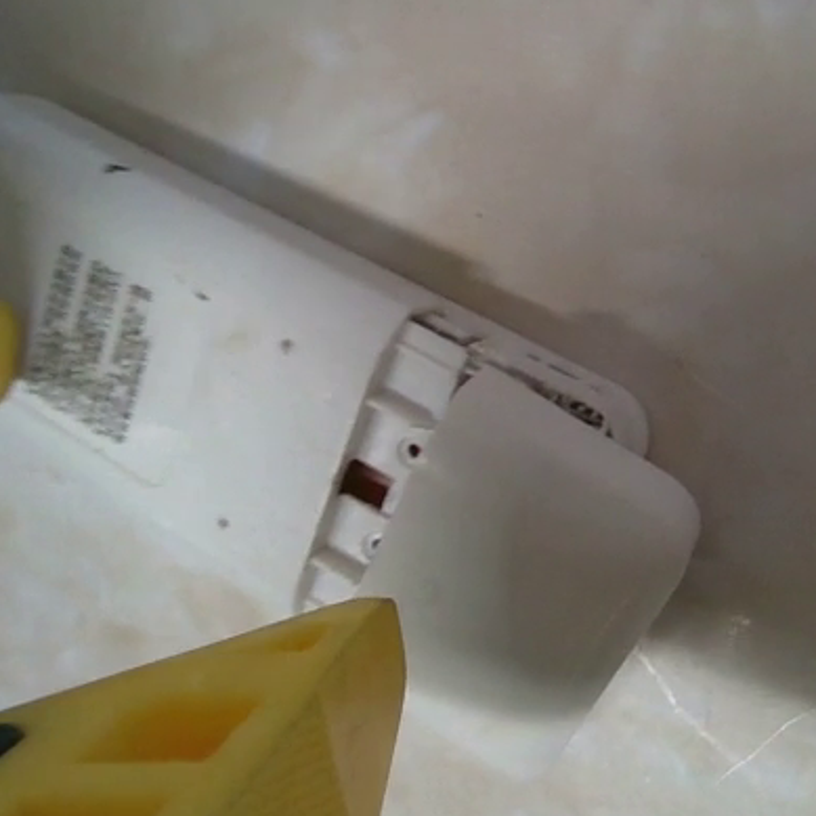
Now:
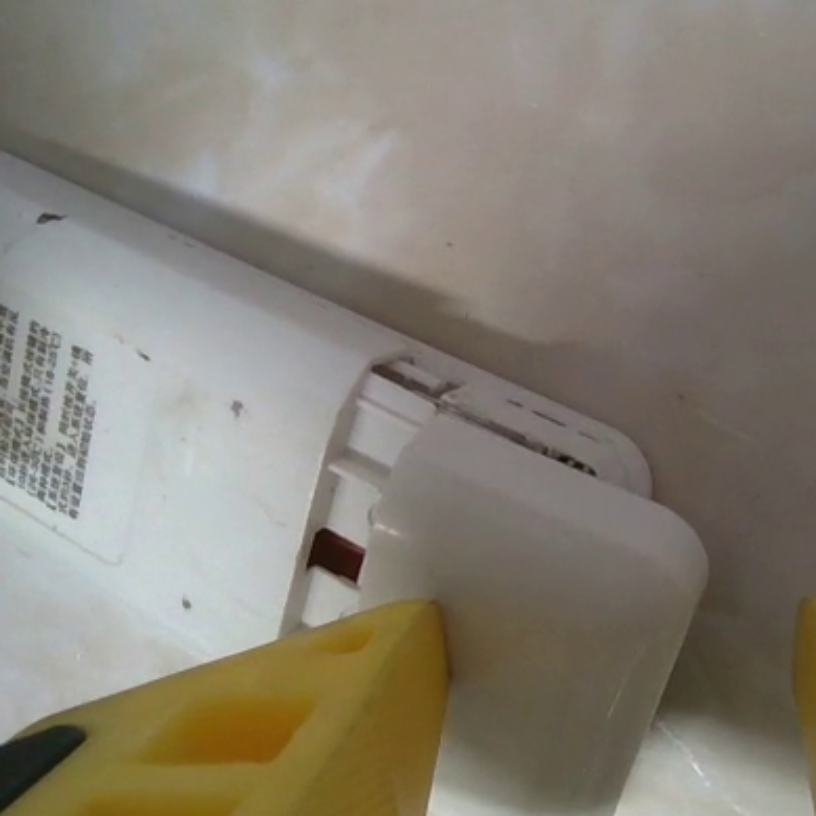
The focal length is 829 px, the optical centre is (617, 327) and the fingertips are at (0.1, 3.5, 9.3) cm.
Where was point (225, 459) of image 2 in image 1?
[272, 392]
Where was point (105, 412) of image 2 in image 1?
[160, 345]
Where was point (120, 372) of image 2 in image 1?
[178, 310]
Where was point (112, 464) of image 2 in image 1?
[162, 393]
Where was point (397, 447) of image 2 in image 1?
[433, 389]
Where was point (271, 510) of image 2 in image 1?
[312, 440]
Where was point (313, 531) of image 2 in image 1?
[347, 461]
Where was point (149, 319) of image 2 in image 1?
[208, 264]
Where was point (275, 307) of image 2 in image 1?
[325, 259]
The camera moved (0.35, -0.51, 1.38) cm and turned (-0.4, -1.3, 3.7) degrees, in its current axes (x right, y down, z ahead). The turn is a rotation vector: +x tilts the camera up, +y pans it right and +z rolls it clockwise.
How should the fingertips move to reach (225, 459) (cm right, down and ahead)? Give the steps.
Match in image 1: (272, 392)
Lens distortion: small
Corrected for the turn = (272, 392) rotated by (0.4, 1.3, -3.7) degrees = (299, 407)
Shift in x = 299 - 225 = 74 px
Pixels from centre = 299 - 617 = -318 px
Depth = (focal length * move right - pixels from centre * move ahead) / shift = (829 * 0.35 - (-318) * 1.38) / 74 = (290.15 - (-438.84)) / 74 = 728.99 / 74 = 9.9 cm
Right of the camera = (x - centre x) * depth / focal length = (225 - 617) * 9.9 / 829 = -4.7 cm
Down from the camera = (y - centre y) * depth / focal length = (459 - 327) * 9.9 / 829 = 1.6 cm
Offset = (right, down, depth) - fingertips = (-4.7, 1.6, 9.9) - (0.1, 3.5, 9.3) = (-4.8, -1.9, 0.6) cm
Between the fingers? maybe
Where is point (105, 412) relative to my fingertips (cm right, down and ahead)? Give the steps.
Match in image 1: (160, 345)
Lens distortion: small
Corrected for the turn = (160, 345) rotated by (0.4, 1.3, -3.7) degrees = (186, 368)
Shift in x = 186 - 105 = 81 px
Pixels from centre = 186 - 617 = -431 px
Depth = (focal length * move right - pixels from centre * move ahead) / shift = (829 * 0.35 - (-431) * 1.38) / 81 = (290.15 - (-594.78)) / 81 = 884.93 / 81 = 10.9 cm
Right of the camera = (x - centre x) * depth / focal length = (105 - 617) * 10.9 / 829 = -6.7 cm
Down from the camera = (y - centre y) * depth / focal length = (412 - 327) * 10.9 / 829 = 1.1 cm
Offset = (right, down, depth) - fingertips = (-6.7, 1.1, 10.9) - (0.1, 3.5, 9.3) = (-6.8, -2.4, 1.6) cm
Between the fingers? no
